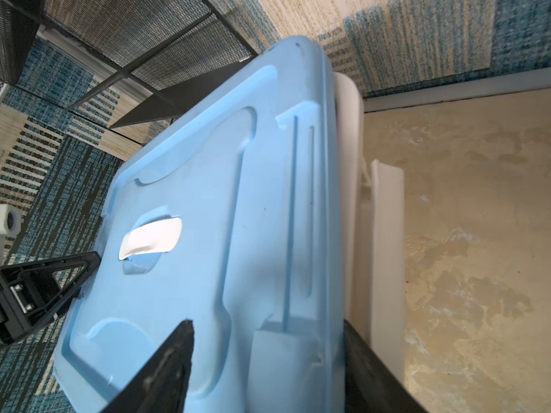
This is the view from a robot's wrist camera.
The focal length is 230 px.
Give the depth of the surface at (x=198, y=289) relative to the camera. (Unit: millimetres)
Somewhere near 136 millimetres.
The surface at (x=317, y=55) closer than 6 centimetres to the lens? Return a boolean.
False
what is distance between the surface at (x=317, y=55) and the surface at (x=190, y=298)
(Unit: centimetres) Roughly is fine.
That's roughly 15 centimetres.
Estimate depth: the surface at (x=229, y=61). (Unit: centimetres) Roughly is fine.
I'd estimate 38 centimetres.
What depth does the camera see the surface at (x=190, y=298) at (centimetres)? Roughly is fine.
14 centimetres.
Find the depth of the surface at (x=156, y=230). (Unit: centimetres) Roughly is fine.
The depth is 19 centimetres.
